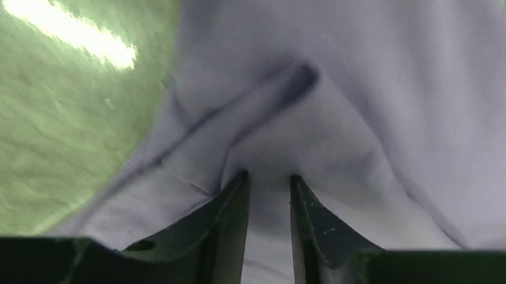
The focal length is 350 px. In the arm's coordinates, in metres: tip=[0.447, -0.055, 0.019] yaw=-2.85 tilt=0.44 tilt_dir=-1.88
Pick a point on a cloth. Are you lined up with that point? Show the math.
Cloth: pixel (353, 59)
Spot straight below the gripper: (266, 175)
Offset right in the picture ≈ 0.035 m
Offset up in the picture ≈ 0.051 m
Picture right, in the arm's axes = (cos(yaw), sin(yaw)) = (cos(-2.85), sin(-2.85)) = (-0.958, -0.287)
Picture up, in the arm's axes = (-sin(yaw), cos(yaw)) = (0.287, -0.958)
Move = offset right × picture right + offset up × picture up = 0.035 × (-0.958, -0.287) + 0.051 × (0.287, -0.958) = (-0.019, -0.059) m
Target = tip + move = (0.447, -0.055) + (-0.019, -0.059) = (0.428, -0.114) m
Length of the move = √((-0.019)² + (-0.059)²) = 0.062 m
Lined up (within 0.02 m)? 0.062 ≥ 0.02, so no
